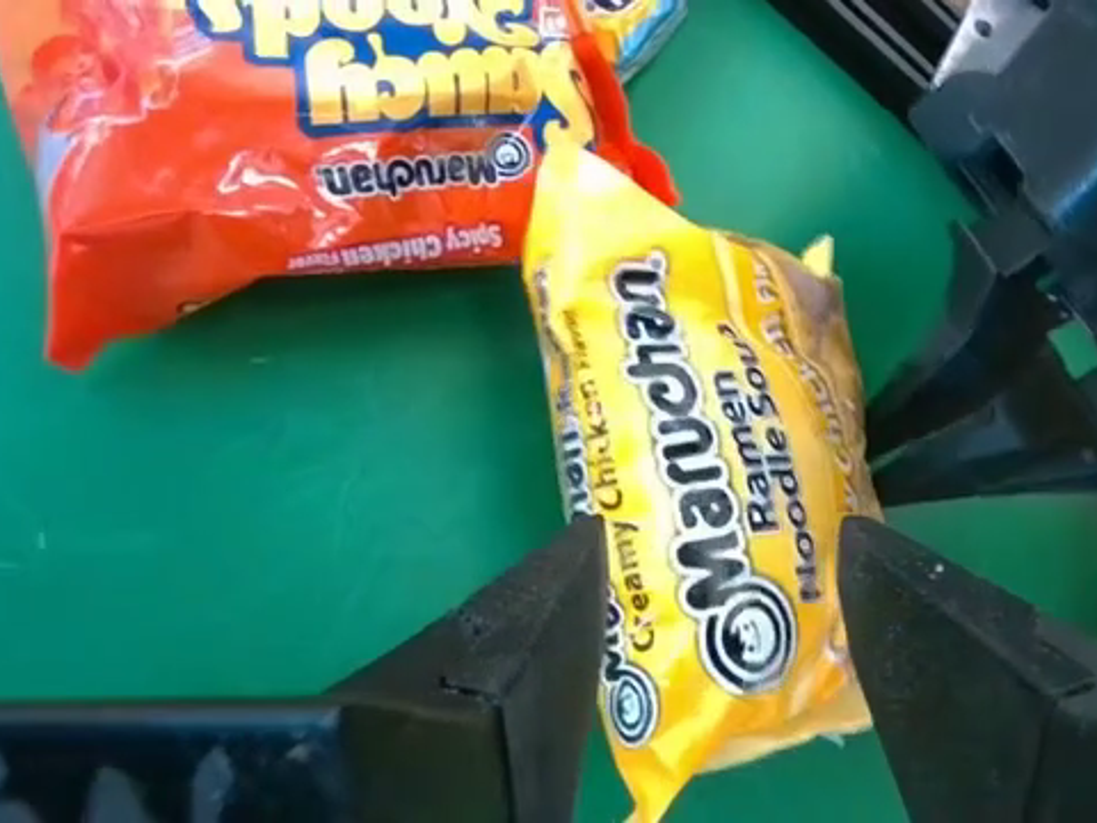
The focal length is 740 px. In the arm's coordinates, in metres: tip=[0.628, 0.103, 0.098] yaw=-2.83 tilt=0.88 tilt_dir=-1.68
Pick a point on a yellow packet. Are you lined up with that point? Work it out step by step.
Yellow packet: at (693, 332)
Going straight down, the gripper lands at: (637, 589)
Error right in the image ≈ 0.010 m
Error up in the image ≈ 0.053 m
Image right, in the arm's axes = (cos(yaw), sin(yaw)) = (cos(-2.83), sin(-2.83)) = (-0.952, -0.307)
Image up, in the arm's axes = (-sin(yaw), cos(yaw)) = (0.307, -0.952)
Move = error right * image right + error up * image up = 0.010 * (-0.952, -0.307) + 0.053 * (0.307, -0.952) = (0.007, -0.054) m
Goal = tip + move = (0.628, 0.103) + (0.007, -0.054) = (0.635, 0.049) m
Length of the move = sqrt(0.007^2 + (-0.054)^2) = 0.054 m
Lined up (within 0.02 m)? 0.054 >= 0.02, so no
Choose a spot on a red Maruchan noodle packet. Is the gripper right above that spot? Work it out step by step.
Red Maruchan noodle packet: at (268, 138)
Going straight down, the gripper lands at: (637, 589)
Error right in the image ≈ -0.078 m
Error up in the image ≈ 0.085 m
Image right, in the arm's axes = (cos(yaw), sin(yaw)) = (cos(-2.83), sin(-2.83)) = (-0.952, -0.307)
Image up, in the arm's axes = (-sin(yaw), cos(yaw)) = (0.307, -0.952)
Move = error right * image right + error up * image up = -0.078 * (-0.952, -0.307) + 0.085 * (0.307, -0.952) = (0.100, -0.057) m
Goal = tip + move = (0.628, 0.103) + (0.100, -0.057) = (0.728, 0.046) m
Length of the move = sqrt(0.100^2 + (-0.057)^2) = 0.115 m
Lined up (within 0.02 m)? 0.115 >= 0.02, so no
